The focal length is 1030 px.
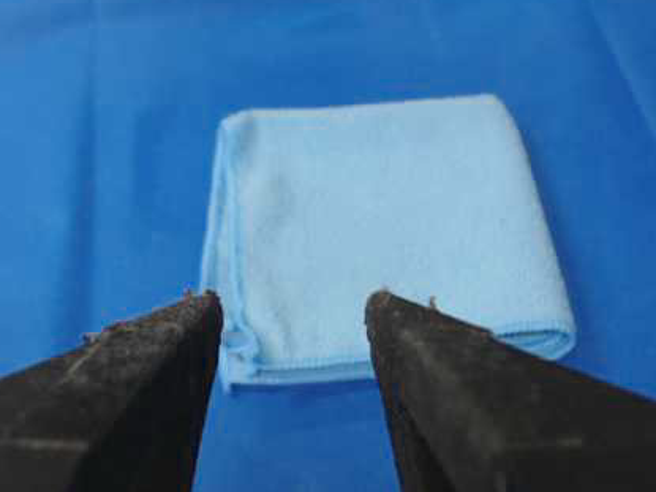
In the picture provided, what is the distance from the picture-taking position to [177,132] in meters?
0.52

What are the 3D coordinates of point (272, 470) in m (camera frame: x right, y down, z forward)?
(-0.021, 0.085, 0.388)

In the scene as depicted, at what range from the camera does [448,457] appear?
105mm

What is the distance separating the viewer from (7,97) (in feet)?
1.79

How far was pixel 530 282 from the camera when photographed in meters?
0.42

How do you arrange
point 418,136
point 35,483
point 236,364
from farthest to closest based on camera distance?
point 418,136 > point 236,364 > point 35,483

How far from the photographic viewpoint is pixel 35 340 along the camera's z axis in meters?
0.43

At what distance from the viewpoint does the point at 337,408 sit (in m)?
0.41

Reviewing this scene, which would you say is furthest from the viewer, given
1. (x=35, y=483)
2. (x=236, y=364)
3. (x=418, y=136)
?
(x=418, y=136)

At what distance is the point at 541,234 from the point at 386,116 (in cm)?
10.2

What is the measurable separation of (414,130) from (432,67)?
0.246ft

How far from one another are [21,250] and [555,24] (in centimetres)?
31.1

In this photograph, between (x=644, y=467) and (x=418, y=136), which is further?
(x=418, y=136)

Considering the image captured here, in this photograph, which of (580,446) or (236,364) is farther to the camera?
(236,364)

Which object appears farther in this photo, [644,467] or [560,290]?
[560,290]

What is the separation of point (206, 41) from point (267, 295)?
20.3 centimetres

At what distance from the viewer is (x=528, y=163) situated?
1.566ft

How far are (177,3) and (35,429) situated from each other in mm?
534

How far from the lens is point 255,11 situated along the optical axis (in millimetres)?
590

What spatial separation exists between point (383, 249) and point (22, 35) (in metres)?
0.27

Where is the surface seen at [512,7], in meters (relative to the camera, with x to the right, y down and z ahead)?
(0.104, -0.134, 0.585)

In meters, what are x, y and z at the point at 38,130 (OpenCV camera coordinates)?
(-0.149, -0.059, 0.526)

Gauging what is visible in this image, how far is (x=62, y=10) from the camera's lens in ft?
1.96
